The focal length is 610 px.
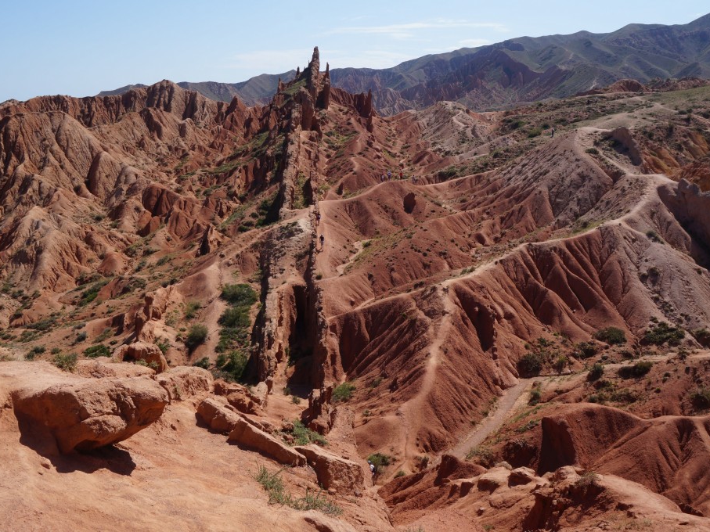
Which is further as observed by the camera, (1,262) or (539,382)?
(1,262)

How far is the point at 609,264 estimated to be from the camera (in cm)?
4819

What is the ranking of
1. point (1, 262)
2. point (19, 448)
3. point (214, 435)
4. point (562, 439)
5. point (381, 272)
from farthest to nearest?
point (1, 262), point (381, 272), point (562, 439), point (214, 435), point (19, 448)

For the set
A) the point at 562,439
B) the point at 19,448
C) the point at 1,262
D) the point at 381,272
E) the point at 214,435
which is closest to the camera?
the point at 19,448

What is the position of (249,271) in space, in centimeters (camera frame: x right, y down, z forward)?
(-842, 40, 4825)

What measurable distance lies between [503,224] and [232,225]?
28.3 meters

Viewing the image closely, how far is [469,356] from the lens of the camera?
37.9 metres

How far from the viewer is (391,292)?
1793 inches

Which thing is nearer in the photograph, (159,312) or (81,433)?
(81,433)

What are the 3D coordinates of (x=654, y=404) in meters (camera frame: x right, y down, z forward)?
(14.30, 6.61, 29.40)

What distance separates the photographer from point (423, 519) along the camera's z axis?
67.1 ft

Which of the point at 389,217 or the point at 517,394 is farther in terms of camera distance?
the point at 389,217

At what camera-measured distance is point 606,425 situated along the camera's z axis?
2751 cm

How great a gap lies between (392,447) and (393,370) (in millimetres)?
7654

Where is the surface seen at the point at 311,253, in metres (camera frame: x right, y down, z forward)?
(-3.40, -0.96, 47.94)

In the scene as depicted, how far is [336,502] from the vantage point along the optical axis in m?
16.0

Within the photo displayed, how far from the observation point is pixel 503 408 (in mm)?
35430

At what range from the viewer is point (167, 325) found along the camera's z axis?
131 feet

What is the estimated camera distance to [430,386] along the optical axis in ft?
112

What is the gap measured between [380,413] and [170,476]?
2137cm

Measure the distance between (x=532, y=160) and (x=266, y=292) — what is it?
41.4 meters

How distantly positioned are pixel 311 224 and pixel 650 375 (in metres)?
30.3

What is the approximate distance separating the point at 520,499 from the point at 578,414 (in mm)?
8257
